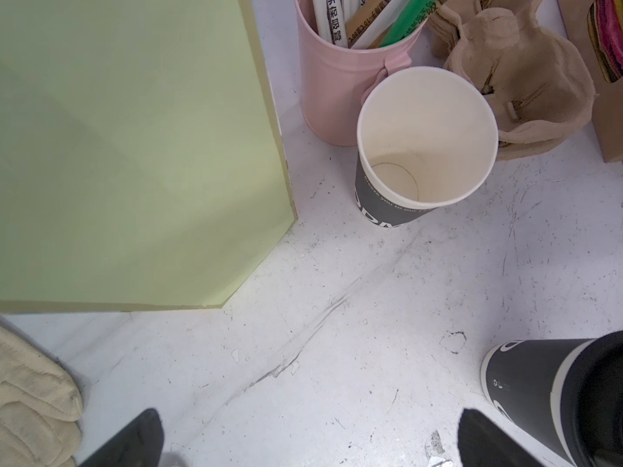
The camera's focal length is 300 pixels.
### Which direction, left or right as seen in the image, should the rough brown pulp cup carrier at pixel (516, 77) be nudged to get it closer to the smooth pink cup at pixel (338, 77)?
left

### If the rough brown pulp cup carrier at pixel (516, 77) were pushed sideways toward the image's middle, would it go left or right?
left

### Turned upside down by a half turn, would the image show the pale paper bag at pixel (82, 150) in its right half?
yes

